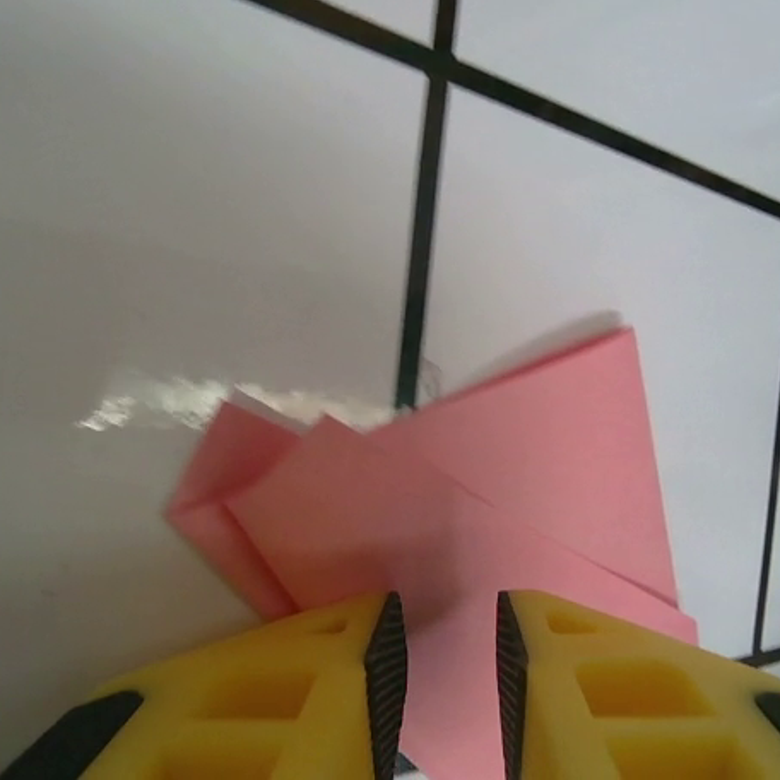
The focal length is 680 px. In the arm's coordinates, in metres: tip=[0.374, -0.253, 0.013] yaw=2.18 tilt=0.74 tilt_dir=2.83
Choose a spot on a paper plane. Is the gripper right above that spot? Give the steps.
Paper plane: pixel (474, 474)
Going straight down, the gripper lands at: (424, 607)
Offset right in the picture ≈ 0.009 m
Offset up in the picture ≈ 0.018 m
Picture right, in the arm's axes = (cos(yaw), sin(yaw)) = (cos(2.18), sin(2.18)) = (-0.572, 0.820)
Picture up, in the arm's axes = (-sin(yaw), cos(yaw)) = (-0.820, -0.572)
Move = offset right * picture right + offset up * picture up = 0.009 * (-0.572, 0.820) + 0.018 * (-0.820, -0.572) = (-0.020, -0.003) m
Goal = tip + move = (0.374, -0.253) + (-0.020, -0.003) = (0.354, -0.256) m
Distance to move = sqrt((-0.020)^2 + (-0.003)^2) = 0.02022 m
Lined up (within 0.02 m)? 0.02022 >= 0.02, so no
